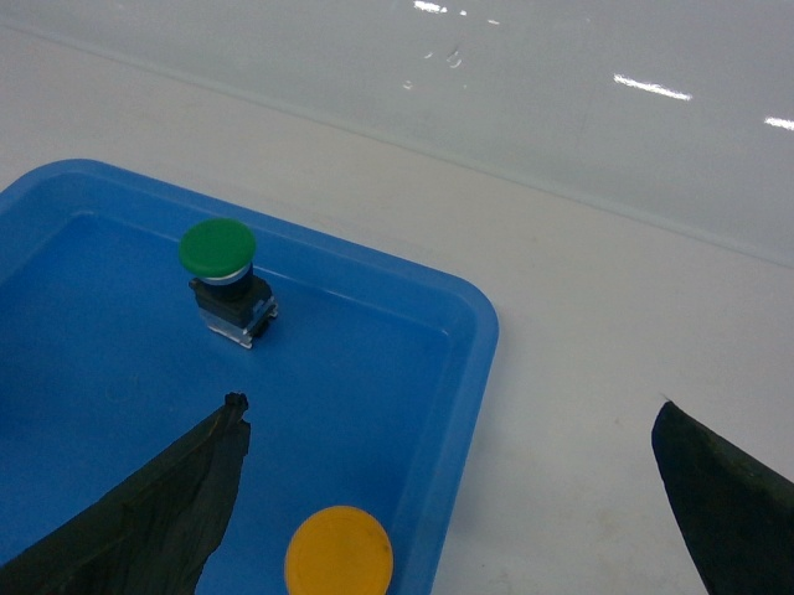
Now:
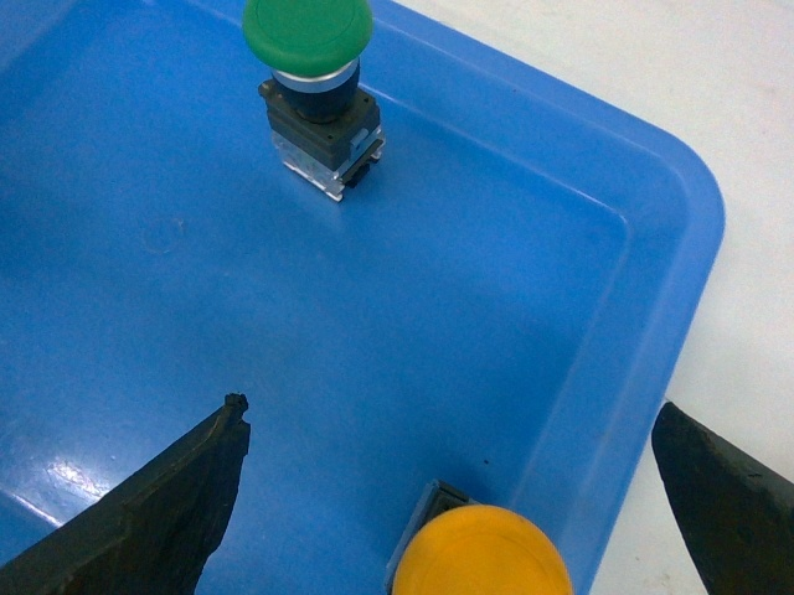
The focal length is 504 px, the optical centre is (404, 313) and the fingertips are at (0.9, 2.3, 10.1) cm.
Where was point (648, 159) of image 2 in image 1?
[448, 294]
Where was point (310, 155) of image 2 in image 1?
[226, 321]
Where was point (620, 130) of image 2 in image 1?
[428, 280]
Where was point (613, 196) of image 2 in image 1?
[435, 320]
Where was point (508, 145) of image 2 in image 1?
[364, 296]
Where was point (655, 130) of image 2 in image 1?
[450, 277]
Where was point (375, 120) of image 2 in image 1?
[268, 293]
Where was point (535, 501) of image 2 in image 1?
[400, 531]
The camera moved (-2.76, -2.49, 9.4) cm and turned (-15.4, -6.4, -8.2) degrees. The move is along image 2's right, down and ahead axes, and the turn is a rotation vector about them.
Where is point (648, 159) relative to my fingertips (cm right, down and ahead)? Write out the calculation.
In image 1: (448, 294)
Lens distortion: small
With the camera's turn undone = (448, 294) rotated by (15.4, 6.4, 8.2) degrees = (522, 164)
Parallax in x = 522 − 648 = -126 px
Pixels from centre = 522 − 404 = 118 px
Depth = (focal length × move right − pixels from centre × move ahead) ÷ parallax = (504 × (-2.76) − 118 × 9.4) ÷ (-126) = (-1391.04 − 1109.2) ÷ (-126) = -2500.24 ÷ (-126) = 19.8 cm
Right of the camera ≈ 9.7 cm
Down from the camera ≈ -6.2 cm
Offset = (right, down, depth) − fingertips = (9.7, -6.2, 19.8) − (0.9, 2.3, 10.1) = (8.8, -8.5, 9.7) cm
Would the fingertips close on that exact spot? no
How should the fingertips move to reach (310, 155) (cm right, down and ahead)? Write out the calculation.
In image 1: (226, 321)
Lens distortion: small, but there's too little parallax to triangulate reliably
Depth ≈ 18.8 cm
Right of the camera = (x − centre x) × depth ÷ focal length = (310 − 404) × 18.8 ÷ 504 = -3.5 cm
Down from the camera = (y − centre y) × depth ÷ focal length = (155 − 313) × 18.8 ÷ 504 = -5.9 cm
Offset = (right, down, depth) − fingertips = (-3.5, -5.9, 18.8) − (0.9, 2.3, 10.1) = (-4.4, -8.2, 8.7) cm
Would the fingertips close on that exact spot? no
